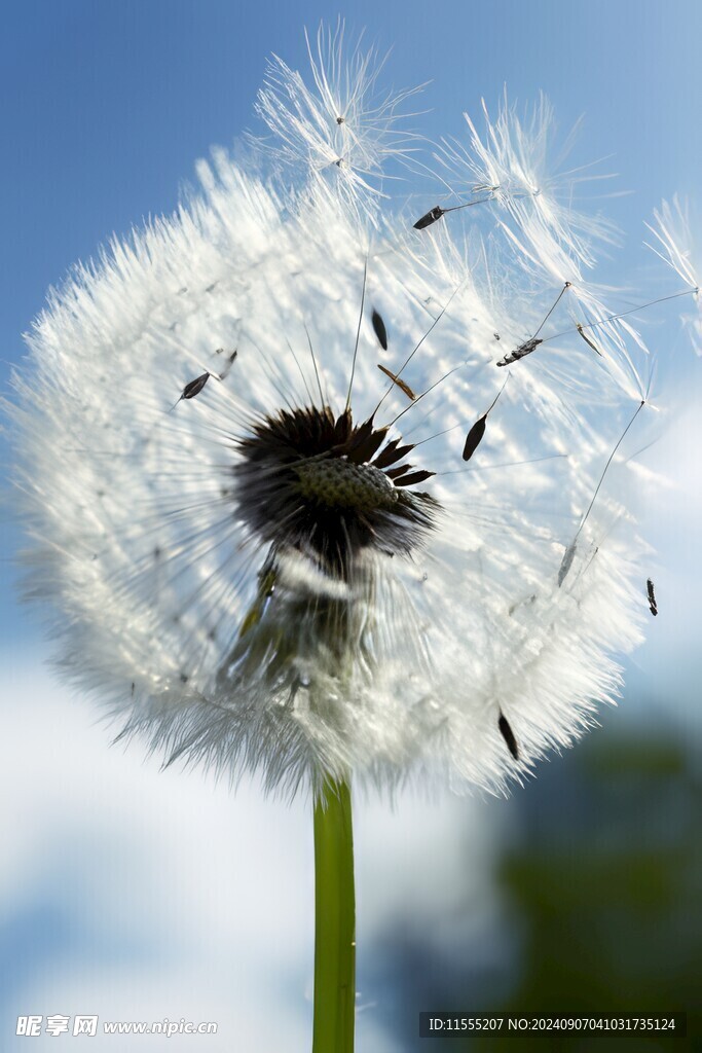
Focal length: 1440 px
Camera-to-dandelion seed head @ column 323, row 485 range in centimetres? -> Roughly 9.9 cm from the viewpoint.
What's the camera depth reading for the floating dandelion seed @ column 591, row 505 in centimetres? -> The camera is 10.0 cm from the floating dandelion seed @ column 591, row 505.
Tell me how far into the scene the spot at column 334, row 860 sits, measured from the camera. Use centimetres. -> That's 9.1 cm.
